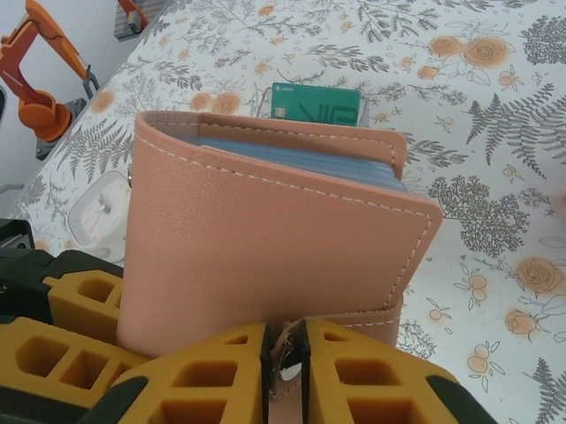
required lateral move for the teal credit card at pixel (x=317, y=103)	right
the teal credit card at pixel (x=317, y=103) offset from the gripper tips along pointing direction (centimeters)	25.8
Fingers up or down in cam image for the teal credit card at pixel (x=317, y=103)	up
